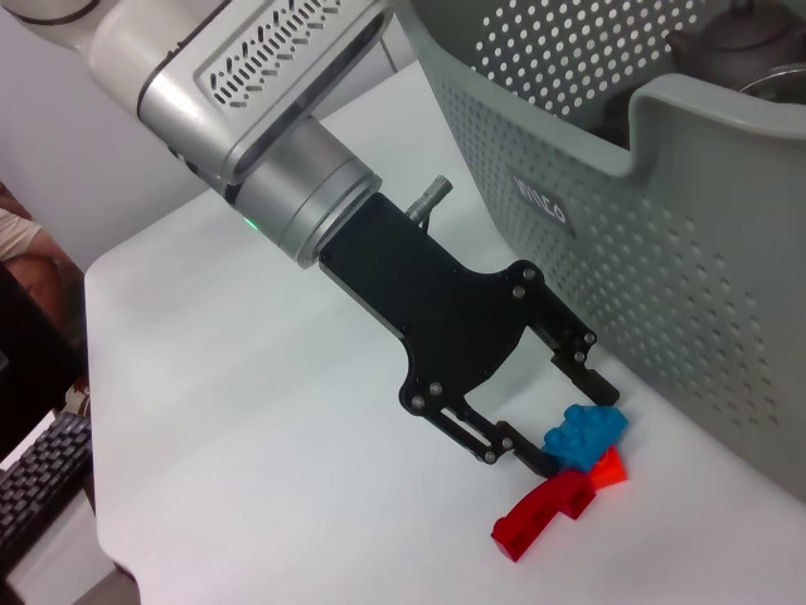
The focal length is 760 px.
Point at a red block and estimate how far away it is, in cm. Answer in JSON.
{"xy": [567, 494], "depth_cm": 33.3}
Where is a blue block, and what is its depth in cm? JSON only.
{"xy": [592, 429], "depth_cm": 34.6}
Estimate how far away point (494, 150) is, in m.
0.362
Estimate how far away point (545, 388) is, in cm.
39.4
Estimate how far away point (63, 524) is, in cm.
80.5
